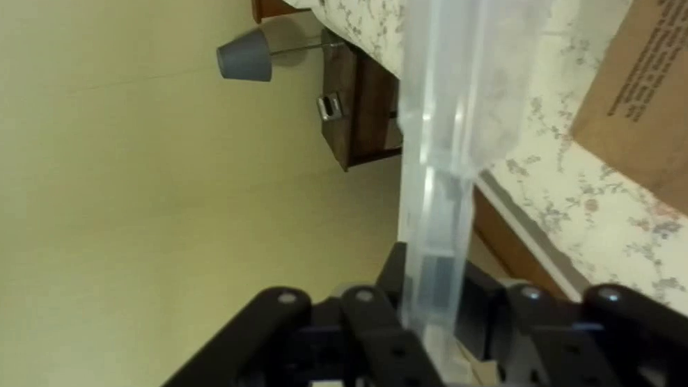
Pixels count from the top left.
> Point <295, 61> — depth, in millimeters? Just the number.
2427
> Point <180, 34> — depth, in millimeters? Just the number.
2125
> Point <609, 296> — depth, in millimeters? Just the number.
124
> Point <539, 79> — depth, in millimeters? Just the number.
857
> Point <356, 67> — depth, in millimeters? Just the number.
2172
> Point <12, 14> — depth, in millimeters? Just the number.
1808
